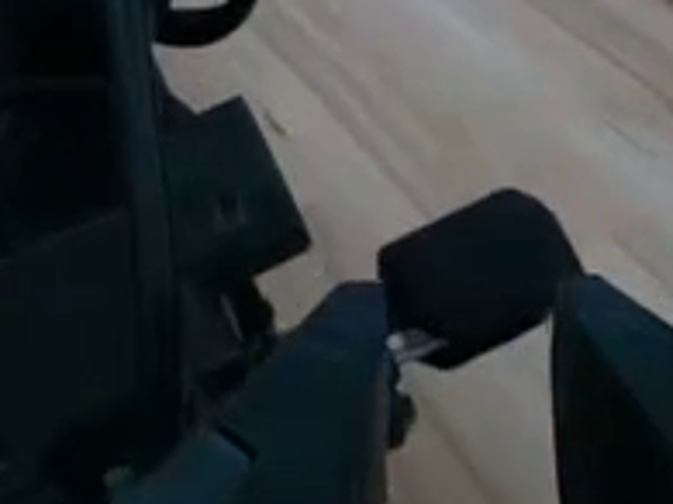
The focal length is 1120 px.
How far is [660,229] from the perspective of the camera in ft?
1.25

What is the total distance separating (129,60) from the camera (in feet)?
0.60

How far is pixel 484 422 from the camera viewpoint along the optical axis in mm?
327

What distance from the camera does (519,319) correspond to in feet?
0.78

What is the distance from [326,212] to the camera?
40.0cm

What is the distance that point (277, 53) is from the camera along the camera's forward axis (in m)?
0.48

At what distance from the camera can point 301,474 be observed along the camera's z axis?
6.9 cm

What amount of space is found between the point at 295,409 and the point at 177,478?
0.037 ft

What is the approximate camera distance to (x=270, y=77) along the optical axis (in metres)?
0.47

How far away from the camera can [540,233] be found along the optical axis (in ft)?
0.80

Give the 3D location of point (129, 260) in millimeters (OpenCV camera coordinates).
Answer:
(-35, 1, 192)

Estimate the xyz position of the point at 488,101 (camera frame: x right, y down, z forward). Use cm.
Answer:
(6.0, -6.0, 44.1)

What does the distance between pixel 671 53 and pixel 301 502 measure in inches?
16.76

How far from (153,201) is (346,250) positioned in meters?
0.20

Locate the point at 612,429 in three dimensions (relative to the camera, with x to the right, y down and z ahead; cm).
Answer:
(2.0, 1.3, 8.4)
